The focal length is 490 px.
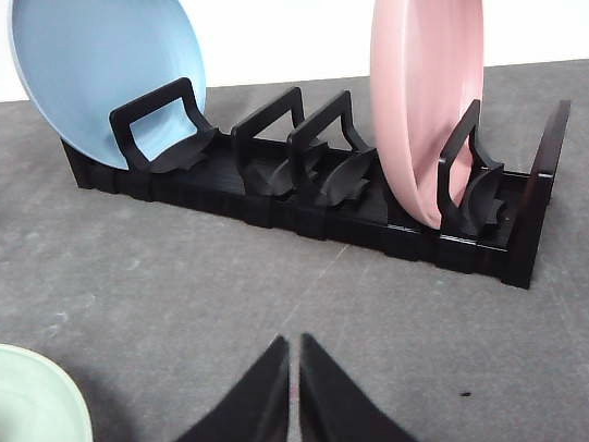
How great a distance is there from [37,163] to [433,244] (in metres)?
0.429

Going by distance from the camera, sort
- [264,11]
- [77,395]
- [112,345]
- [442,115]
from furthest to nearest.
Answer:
[264,11], [442,115], [112,345], [77,395]

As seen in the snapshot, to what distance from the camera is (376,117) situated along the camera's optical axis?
0.261 m

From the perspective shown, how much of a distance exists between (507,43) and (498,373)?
54.5cm

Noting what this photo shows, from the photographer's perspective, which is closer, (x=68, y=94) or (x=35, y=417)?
(x=35, y=417)

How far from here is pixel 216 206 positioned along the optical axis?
0.407 m

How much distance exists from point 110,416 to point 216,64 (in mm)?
551

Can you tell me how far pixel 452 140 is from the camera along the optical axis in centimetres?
31.3

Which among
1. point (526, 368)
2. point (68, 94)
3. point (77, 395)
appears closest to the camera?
point (77, 395)

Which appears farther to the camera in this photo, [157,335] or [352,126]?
[352,126]

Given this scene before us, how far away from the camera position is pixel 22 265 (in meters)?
0.373

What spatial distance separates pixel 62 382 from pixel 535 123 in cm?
48.6

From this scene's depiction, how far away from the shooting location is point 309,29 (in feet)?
2.195

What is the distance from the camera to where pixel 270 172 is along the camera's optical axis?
45.5cm

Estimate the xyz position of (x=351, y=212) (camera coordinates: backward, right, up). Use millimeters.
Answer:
(-386, 44, 6)

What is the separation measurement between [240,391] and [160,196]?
14.26 inches

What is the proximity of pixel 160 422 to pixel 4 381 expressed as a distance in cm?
8.9

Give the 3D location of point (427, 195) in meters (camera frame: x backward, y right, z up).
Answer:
(-0.325, 0.087, 0.017)

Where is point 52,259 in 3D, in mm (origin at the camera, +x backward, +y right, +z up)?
(-375, -184, -30)

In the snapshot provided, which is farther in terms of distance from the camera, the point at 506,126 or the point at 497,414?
the point at 506,126

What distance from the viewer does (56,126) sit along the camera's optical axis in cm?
39.5

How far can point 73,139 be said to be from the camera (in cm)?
40.8

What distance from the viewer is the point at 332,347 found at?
278 millimetres
